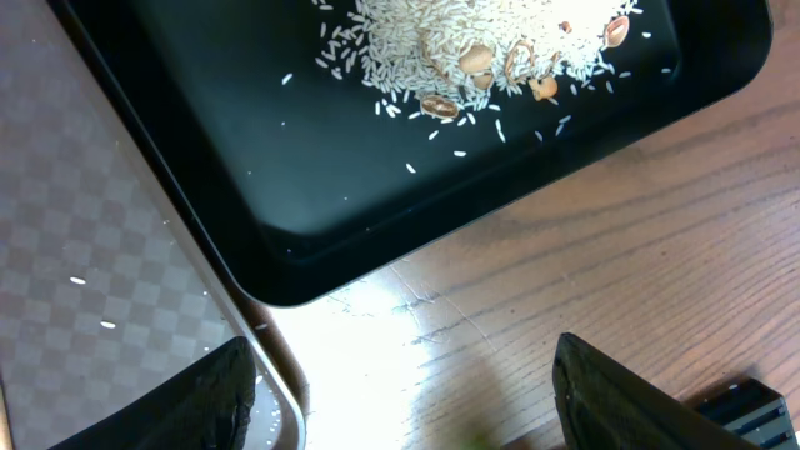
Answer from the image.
From the fingertips, how far forward (along the gripper axis) is the black tray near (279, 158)?
Around 13.4 centimeters to go.
What left/right and up/down correction puts the black tray dead ahead of the jaws?
Translate 6.2 centimeters left and 1.4 centimeters up.
